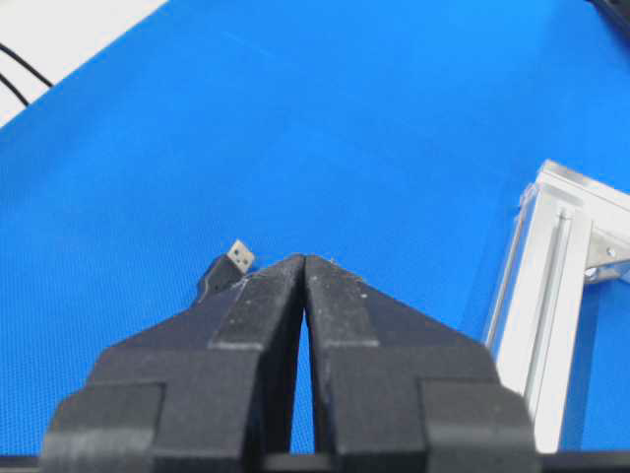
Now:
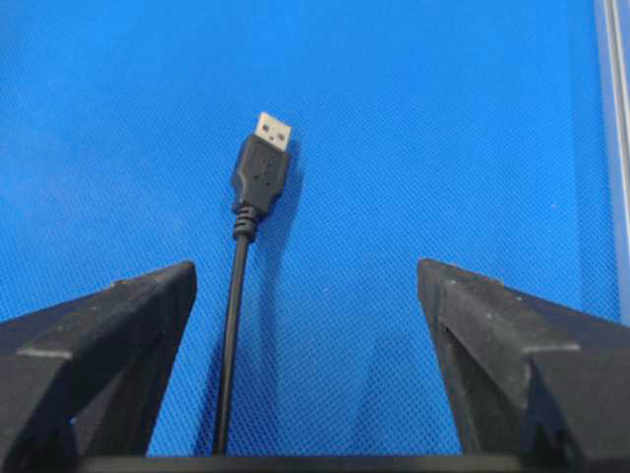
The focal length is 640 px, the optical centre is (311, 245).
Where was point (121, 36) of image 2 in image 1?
[154, 148]
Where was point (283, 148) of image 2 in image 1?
[245, 270]
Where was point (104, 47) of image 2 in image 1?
[139, 152]
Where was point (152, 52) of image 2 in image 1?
[172, 167]
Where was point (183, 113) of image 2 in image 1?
[180, 222]
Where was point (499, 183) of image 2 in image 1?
hidden
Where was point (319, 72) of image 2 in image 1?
[289, 223]
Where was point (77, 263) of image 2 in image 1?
[64, 309]
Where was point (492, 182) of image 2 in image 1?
hidden
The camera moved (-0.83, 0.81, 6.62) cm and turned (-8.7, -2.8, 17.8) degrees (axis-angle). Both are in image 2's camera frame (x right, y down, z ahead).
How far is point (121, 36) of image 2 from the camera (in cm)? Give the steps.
Same point in image 1: (154, 148)
Lens distortion: small
Corrected for the turn = (154, 148) rotated by (8.7, 2.8, -17.8) degrees = (145, 99)
Parallax in y = 99 - 36 = 63 px
Pixels from centre = 99 - 245 = -146 px
Depth = (focal length · move down - pixels from centre · move ahead) / parallax = (640 · 0.81 - (-146) · 6.62) / 63 = (518.4 - (-966.52)) / 63 = 1484.92 / 63 = 23.6 cm
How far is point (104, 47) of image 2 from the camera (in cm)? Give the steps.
Same point in image 1: (139, 152)
Lens distortion: small
Corrected for the turn = (139, 152) rotated by (8.7, 2.8, -17.8) degrees = (132, 107)
Parallax in y = 107 - 47 = 60 px
Pixels from centre = 107 - 245 = -138 px
Depth = (focal length · move down - pixels from centre · move ahead) / parallax = (640 · 0.81 - (-138) · 6.62) / 60 = (518.4 - (-913.56)) / 60 = 1431.96 / 60 = 23.9 cm
